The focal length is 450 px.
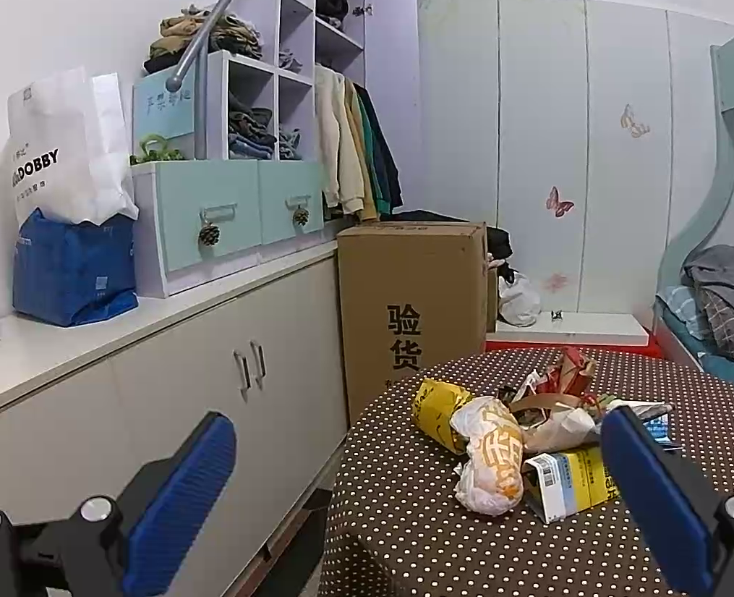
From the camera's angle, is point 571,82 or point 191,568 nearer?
point 191,568

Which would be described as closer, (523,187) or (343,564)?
(343,564)

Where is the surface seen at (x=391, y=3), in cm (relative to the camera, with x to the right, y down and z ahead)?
(7.8, -134.1, 170.9)

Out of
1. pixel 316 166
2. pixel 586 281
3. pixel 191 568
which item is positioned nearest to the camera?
pixel 191 568

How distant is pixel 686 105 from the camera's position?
144.0 cm

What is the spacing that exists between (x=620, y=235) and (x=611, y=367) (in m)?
1.370

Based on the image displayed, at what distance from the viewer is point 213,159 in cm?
104.8

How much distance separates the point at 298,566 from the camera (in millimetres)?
1072

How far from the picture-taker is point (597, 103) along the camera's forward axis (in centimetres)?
159.7

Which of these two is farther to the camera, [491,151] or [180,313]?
[491,151]

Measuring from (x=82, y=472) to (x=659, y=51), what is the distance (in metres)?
2.357

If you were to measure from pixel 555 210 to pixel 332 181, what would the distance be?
0.981 meters

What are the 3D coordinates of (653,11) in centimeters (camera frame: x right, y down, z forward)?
(124.0, -128.9, 137.1)

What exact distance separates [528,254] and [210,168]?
1.410 metres

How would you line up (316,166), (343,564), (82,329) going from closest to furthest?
(343,564), (82,329), (316,166)

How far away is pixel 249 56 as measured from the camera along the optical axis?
112.0cm

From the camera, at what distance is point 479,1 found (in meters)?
1.650

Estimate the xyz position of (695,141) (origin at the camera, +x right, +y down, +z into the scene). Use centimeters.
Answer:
(141.7, -69.0, 146.7)

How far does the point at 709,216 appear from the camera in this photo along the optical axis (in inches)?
59.34

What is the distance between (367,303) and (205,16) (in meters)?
1.016

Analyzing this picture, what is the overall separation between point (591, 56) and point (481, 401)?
1.816 meters

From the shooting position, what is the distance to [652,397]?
0.507m

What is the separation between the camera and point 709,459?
35.3 cm
